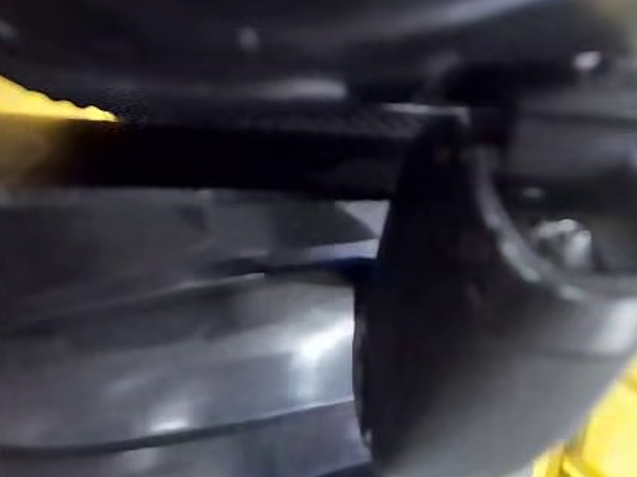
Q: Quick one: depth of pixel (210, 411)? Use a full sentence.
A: The camera is separated from pixel (210, 411) by 3.8 in.
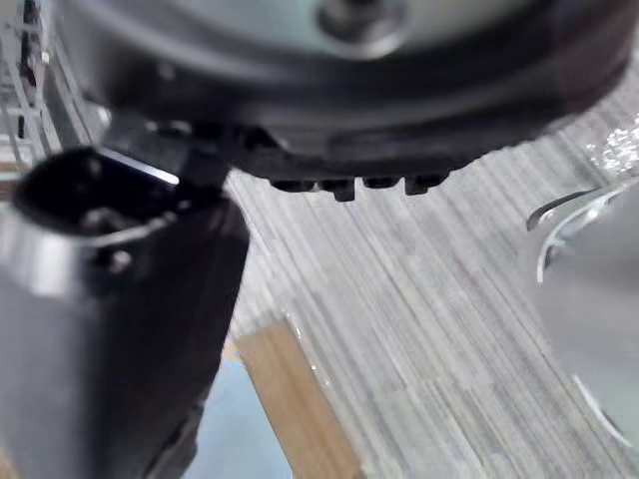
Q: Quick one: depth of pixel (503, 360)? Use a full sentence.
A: The camera is separated from pixel (503, 360) by 27.2 in.
